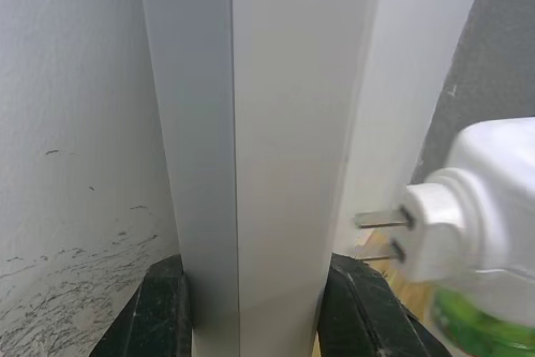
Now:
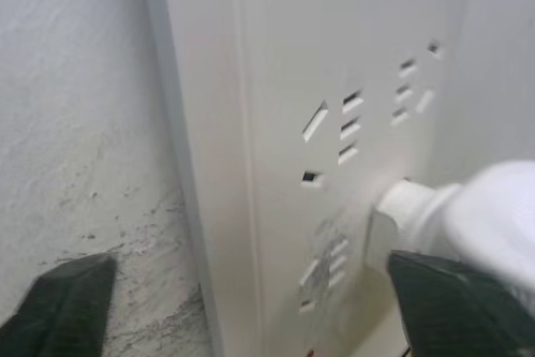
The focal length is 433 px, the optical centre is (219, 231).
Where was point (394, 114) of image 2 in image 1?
hidden
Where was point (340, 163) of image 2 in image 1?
moved
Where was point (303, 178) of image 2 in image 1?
moved
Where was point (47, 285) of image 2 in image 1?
on the gripper
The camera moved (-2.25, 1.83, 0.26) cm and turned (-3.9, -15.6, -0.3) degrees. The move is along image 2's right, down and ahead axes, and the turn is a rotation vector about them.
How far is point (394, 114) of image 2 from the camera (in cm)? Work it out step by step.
In image 1: hidden, so can't triangulate
Depth ≈ 11.0 cm
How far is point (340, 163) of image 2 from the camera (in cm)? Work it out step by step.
In image 1: it moved, so can't triangulate
Depth ≈ 10.4 cm
